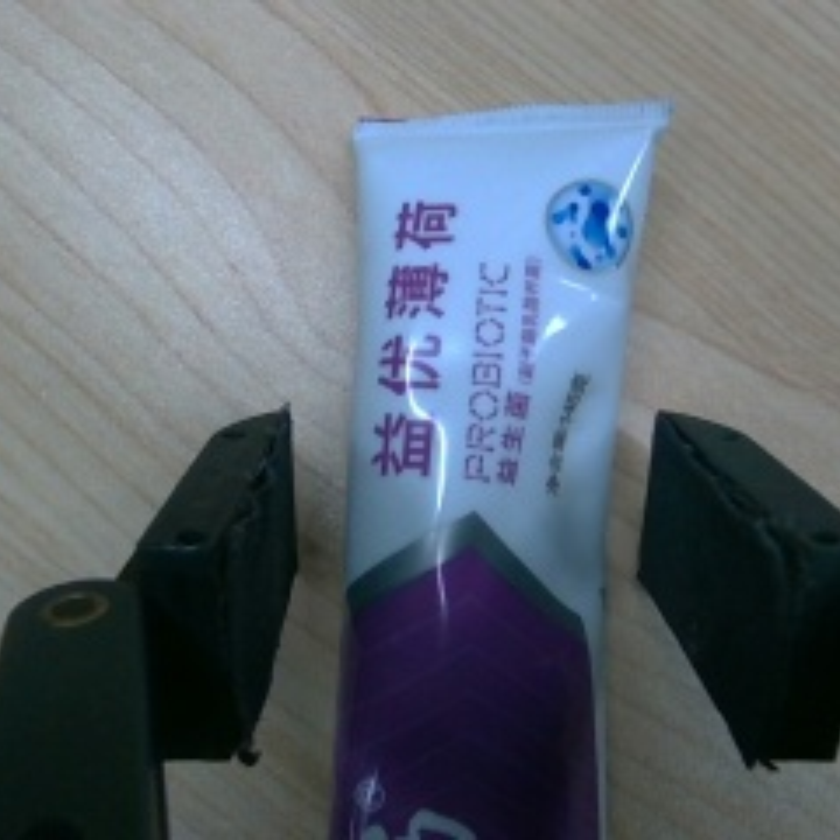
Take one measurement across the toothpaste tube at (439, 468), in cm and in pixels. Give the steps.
Actual size ≈ 3.3 cm
Edge pixels: (350, 465), (605, 474)
Apparent size = √((605 - 350)² + (474 - 465)²) = 255 px
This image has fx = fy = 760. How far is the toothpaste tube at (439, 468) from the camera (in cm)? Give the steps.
Distance from the camera = focal length × actual size / apparent size = 760 × 3.3 / 255 = 9.8 cm
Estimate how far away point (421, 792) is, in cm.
8.6
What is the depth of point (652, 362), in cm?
11.7
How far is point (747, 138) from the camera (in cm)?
12.3
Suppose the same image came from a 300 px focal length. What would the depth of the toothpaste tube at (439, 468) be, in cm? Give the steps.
Distance from the camera = focal length × actual size / apparent size = 300 × 3.3 / 255 = 3.9 cm
